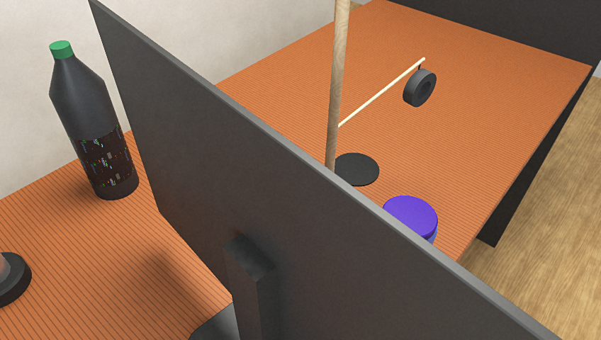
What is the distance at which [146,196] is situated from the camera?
847 millimetres

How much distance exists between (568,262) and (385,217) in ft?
6.38

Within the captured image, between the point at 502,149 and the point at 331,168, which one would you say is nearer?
the point at 331,168

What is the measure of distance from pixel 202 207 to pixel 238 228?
0.275 ft

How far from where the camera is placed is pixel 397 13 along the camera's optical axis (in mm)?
1489

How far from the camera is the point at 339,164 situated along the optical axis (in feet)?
3.01

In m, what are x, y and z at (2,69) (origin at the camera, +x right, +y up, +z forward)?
(-0.649, 0.220, 0.920)

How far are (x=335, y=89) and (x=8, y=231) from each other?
66.3 centimetres

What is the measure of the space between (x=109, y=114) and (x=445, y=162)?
0.69 metres

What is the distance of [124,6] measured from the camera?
1.07 m

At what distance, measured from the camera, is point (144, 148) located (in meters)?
0.58

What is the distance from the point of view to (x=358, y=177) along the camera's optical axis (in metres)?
0.89

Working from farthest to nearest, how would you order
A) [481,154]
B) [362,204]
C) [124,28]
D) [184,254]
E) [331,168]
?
1. [481,154]
2. [184,254]
3. [331,168]
4. [124,28]
5. [362,204]

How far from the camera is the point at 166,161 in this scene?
20.97 inches

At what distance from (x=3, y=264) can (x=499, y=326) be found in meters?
0.73

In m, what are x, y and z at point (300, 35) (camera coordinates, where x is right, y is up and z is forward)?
(0.001, 0.536, 1.677)

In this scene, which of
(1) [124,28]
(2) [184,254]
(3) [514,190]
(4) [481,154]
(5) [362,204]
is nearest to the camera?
(5) [362,204]

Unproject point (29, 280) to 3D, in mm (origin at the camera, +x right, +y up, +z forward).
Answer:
(-448, -183, 698)

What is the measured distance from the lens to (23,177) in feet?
3.51

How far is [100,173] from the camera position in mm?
785

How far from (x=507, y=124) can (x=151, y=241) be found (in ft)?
2.81

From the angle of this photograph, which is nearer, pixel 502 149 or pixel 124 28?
pixel 124 28

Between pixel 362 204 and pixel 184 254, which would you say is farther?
pixel 184 254
